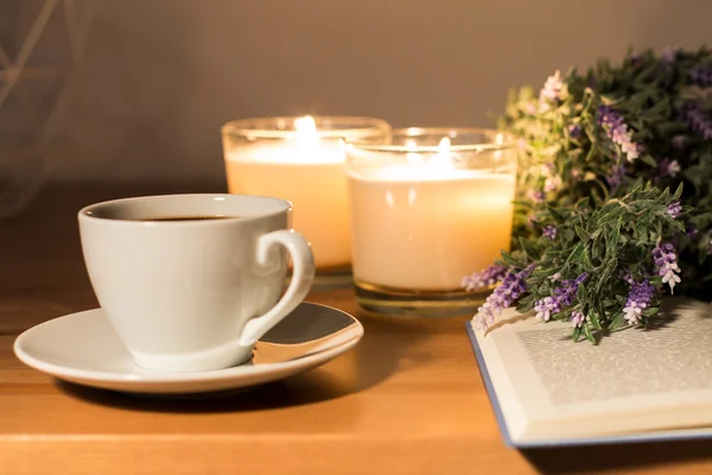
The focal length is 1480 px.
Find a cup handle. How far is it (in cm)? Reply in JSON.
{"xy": [294, 285], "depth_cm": 63.1}
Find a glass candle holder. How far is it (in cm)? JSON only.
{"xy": [427, 216], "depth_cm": 74.7}
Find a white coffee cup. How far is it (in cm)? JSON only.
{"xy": [195, 276], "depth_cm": 61.5}
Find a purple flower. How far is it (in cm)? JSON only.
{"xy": [502, 297], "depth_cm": 70.5}
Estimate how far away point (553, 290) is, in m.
0.704
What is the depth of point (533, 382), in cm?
62.1
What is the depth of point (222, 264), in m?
0.618
